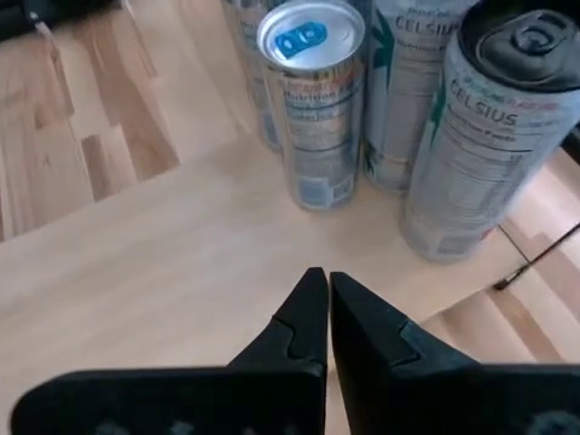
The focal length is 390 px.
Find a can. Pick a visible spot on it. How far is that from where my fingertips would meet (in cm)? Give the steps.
Where the fingertips would meet: at (336, 284), depth ≈ 10.9 cm
Can: at (531, 54), depth ≈ 13.9 cm
Ahead = object depth - fingertip depth = 13.9 - 10.9 = 3.0 cm
Right of the fingertips ≈ 7.3 cm
Down from the fingertips ≈ -7.7 cm
Total distance = sqrt(ahead^2 + right^2 + down^2) = sqrt(3.0^2 + 7.3^2 + (-7.7)^2) = 11.0 cm
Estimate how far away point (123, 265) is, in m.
0.288
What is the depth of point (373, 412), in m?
0.067
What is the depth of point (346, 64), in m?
0.180
